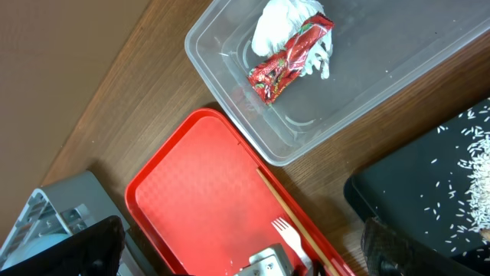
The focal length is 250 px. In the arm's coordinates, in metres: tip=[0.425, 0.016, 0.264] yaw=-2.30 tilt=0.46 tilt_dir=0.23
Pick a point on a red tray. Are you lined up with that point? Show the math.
Red tray: at (204, 208)
Spot straight below the gripper: (308, 144)
Offset right in the image ≈ -0.187 m
Offset up in the image ≈ -0.148 m
Image right, in the arm's axes = (cos(yaw), sin(yaw)) = (cos(-2.30), sin(-2.30)) = (-0.666, -0.746)
Image up, in the arm's axes = (-sin(yaw), cos(yaw)) = (0.746, -0.666)
Move = offset right · image right + offset up · image up = -0.187 · (-0.666, -0.746) + (-0.148) · (0.746, -0.666) = (0.014, 0.238) m
Target = tip + move = (0.425, 0.016) + (0.014, 0.238) = (0.439, 0.254) m
Distance to move = √(0.014² + 0.238²) = 0.238 m
Lined up (within 0.02 m)? 0.238 ≥ 0.02, so no
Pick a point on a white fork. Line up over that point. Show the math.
White fork: at (288, 232)
Spot straight below the gripper: (308, 144)
Offset right in the image ≈ -0.036 m
Offset up in the image ≈ -0.157 m
Image right, in the arm's axes = (cos(yaw), sin(yaw)) = (cos(-2.30), sin(-2.30)) = (-0.666, -0.746)
Image up, in the arm's axes = (-sin(yaw), cos(yaw)) = (0.746, -0.666)
Move = offset right · image right + offset up · image up = -0.036 · (-0.666, -0.746) + (-0.157) · (0.746, -0.666) = (-0.093, 0.131) m
Target = tip + move = (0.425, 0.016) + (-0.093, 0.131) = (0.332, 0.147) m
Distance to move = √((-0.093)² + 0.131²) = 0.161 m
Lined up to begin with (within 0.02 m)? 0.161 ≥ 0.02, so no
